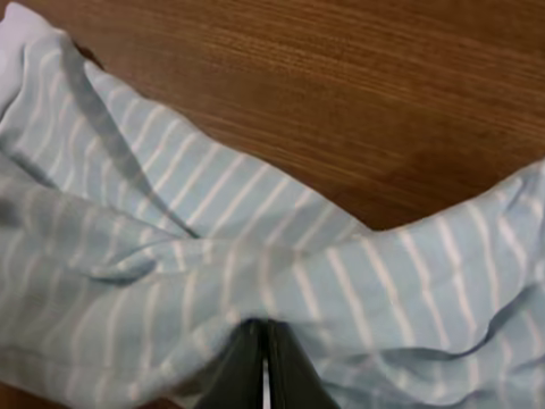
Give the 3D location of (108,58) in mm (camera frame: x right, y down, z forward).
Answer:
(-73, -65, 164)

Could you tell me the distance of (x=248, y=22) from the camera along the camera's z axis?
0.163m

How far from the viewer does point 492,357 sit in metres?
0.121

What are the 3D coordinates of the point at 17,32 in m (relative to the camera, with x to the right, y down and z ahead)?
(-0.109, -0.074, 0.156)

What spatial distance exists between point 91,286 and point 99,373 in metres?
0.032

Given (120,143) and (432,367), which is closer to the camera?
(432,367)

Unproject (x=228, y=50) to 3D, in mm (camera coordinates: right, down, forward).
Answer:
(-19, -67, 161)

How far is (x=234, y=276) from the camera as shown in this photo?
134mm

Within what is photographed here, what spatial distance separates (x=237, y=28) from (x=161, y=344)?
0.441ft

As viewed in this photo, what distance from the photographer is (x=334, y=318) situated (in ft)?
0.402

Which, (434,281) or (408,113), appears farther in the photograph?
(408,113)

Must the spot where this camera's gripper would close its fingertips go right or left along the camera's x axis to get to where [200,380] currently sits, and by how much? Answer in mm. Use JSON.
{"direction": "left", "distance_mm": 26}

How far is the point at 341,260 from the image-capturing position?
0.411 ft

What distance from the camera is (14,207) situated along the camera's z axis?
0.144m

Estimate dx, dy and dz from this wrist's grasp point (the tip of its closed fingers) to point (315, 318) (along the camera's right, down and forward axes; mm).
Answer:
(14, 3, 28)

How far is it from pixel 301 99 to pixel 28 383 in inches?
5.91

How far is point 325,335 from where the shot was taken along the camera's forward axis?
0.403 feet

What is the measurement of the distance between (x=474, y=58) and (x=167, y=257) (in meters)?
0.149

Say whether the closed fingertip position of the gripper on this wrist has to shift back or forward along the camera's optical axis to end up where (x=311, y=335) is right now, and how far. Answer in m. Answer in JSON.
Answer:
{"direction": "forward", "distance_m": 0.028}

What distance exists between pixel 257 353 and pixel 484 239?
0.088 meters

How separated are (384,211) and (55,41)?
0.495 ft

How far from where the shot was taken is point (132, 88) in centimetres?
15.9

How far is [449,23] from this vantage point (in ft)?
0.513

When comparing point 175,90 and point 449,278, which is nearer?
point 449,278

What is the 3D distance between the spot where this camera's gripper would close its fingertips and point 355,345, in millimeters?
41
